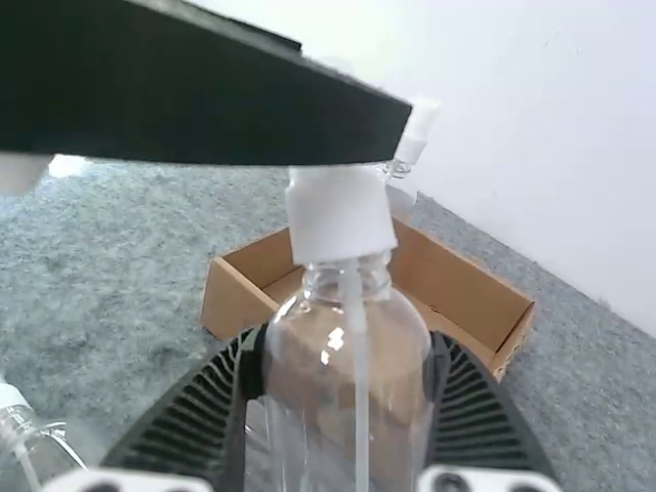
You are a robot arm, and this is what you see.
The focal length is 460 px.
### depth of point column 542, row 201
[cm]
~45.6 centimetres

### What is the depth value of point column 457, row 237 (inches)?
~18.6 inches

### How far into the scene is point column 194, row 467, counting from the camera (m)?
~0.082 metres

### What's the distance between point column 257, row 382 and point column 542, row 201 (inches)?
~16.2 inches

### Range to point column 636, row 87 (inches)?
~15.0 inches

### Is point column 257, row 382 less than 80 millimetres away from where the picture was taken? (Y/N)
N

